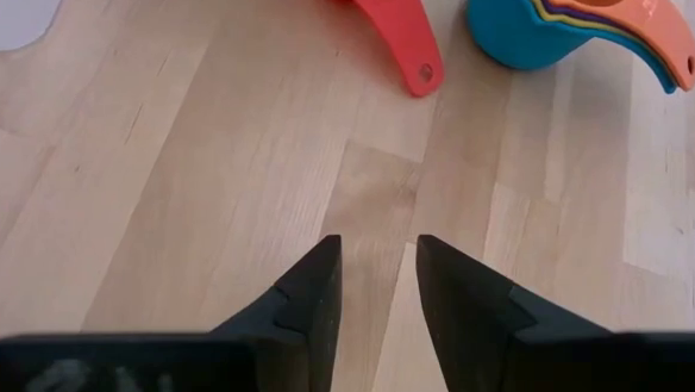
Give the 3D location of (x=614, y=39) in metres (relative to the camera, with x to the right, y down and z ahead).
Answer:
(0.150, -0.088, 0.215)

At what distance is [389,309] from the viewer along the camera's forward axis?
7.91 inches

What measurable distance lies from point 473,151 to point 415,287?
0.092 m

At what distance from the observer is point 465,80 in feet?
0.824

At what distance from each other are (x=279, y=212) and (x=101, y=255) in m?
0.086

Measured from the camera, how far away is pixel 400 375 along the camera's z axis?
19.3cm

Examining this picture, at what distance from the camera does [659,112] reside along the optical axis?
28.2 centimetres

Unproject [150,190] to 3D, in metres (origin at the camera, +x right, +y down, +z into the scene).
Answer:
(-0.099, -0.003, 0.191)

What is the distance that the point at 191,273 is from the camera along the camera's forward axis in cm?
18.5

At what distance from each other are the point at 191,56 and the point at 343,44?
0.090 m

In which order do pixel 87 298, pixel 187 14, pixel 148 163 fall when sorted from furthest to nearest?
1. pixel 187 14
2. pixel 148 163
3. pixel 87 298

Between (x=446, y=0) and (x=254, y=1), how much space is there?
0.432ft

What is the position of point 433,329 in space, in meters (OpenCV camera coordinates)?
(0.021, 0.033, 0.095)

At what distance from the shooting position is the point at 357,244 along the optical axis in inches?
8.13

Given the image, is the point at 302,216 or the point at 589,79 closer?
the point at 302,216

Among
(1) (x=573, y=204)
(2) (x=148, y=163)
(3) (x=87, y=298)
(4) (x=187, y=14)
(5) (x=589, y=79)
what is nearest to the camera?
(3) (x=87, y=298)

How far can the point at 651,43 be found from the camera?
0.213 metres

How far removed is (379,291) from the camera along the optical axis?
0.664 feet

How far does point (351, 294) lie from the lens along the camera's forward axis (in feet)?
0.652

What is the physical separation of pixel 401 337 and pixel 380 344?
1.2 cm

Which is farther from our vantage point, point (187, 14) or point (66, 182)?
point (187, 14)

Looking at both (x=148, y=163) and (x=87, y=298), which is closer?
(x=87, y=298)

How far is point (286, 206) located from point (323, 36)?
111 millimetres
